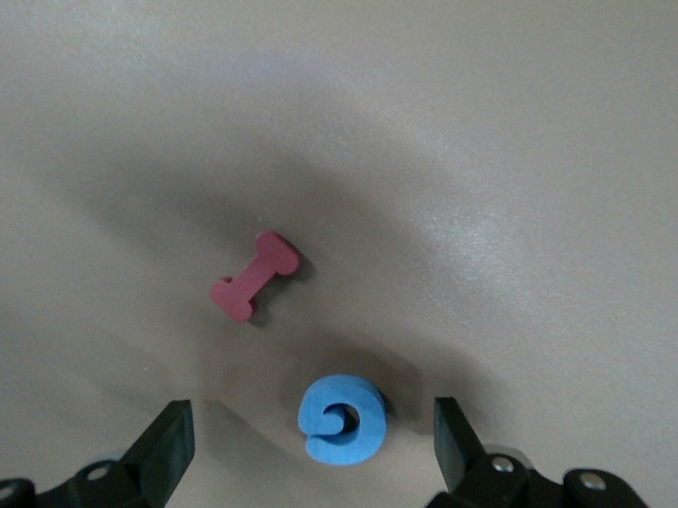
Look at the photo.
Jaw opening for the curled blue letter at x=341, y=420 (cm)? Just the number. 3.1
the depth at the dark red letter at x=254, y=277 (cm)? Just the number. 14.1
